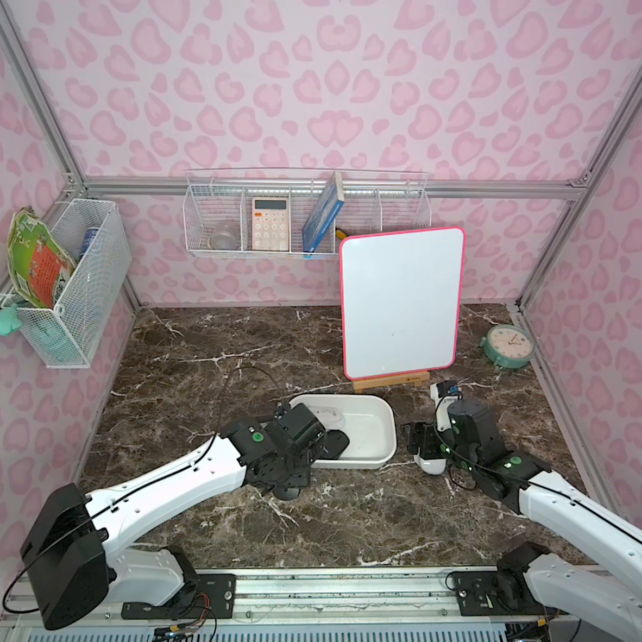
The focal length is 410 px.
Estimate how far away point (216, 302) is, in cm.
127.4
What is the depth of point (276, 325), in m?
1.188
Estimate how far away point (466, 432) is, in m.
0.649
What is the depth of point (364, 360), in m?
0.972
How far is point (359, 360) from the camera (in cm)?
97.2
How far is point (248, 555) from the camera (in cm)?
79.7
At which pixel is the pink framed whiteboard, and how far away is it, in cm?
(401, 291), 90.6 cm
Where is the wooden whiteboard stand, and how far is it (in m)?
(406, 379), 0.998 m
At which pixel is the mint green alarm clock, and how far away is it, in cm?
(506, 346), 109.0 cm
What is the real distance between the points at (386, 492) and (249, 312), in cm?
63.8
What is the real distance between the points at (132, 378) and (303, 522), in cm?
58.0
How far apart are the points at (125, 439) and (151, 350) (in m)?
0.268
